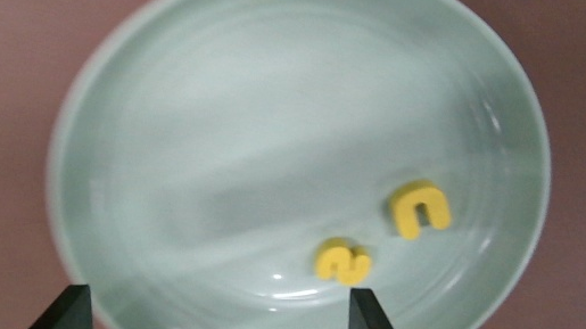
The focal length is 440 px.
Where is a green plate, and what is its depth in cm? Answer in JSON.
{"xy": [228, 66], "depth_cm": 17.7}
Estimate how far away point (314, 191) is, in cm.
19.6
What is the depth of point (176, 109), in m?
0.183
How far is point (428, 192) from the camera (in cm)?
18.9
